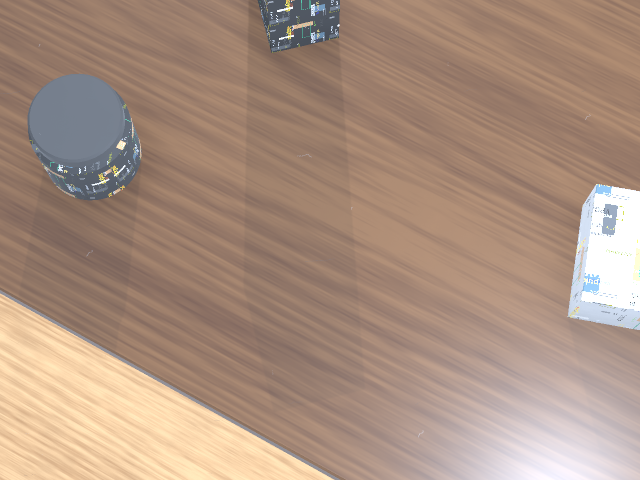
Which would the camera see as farther away: point x=20, y=350 or point x=593, y=310? It would be point x=20, y=350.
200 centimeters: is the jar at x=84, y=136 farther than that from the camera? No.
Measure how far the jar at x=84, y=136 and point x=160, y=2 are from each other. About 20.1 centimeters.
Check whether the distance from the camera to point x=160, y=2 is below 200 centimeters. Yes.
